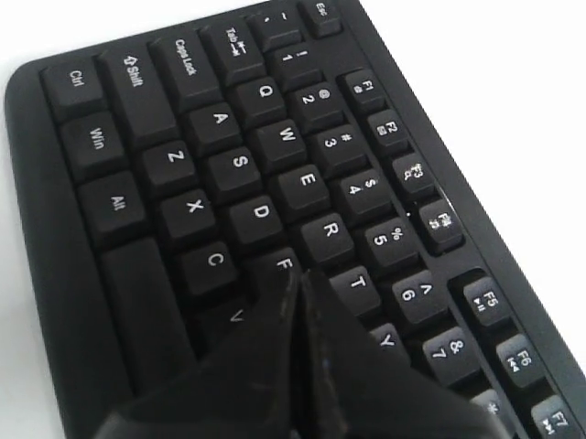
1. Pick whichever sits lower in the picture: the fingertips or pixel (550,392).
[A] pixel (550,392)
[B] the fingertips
[A] pixel (550,392)
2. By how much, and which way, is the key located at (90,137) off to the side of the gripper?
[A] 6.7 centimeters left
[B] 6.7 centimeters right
[A] 6.7 centimeters left
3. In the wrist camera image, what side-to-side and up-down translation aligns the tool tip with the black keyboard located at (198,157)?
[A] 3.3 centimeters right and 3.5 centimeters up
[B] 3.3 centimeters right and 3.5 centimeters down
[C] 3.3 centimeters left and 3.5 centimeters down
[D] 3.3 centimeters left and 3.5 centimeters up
[D] 3.3 centimeters left and 3.5 centimeters up
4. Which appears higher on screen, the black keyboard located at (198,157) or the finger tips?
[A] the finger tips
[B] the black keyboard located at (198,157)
[B] the black keyboard located at (198,157)
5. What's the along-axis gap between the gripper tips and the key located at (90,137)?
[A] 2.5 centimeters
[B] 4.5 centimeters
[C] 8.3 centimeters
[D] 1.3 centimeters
[B] 4.5 centimeters
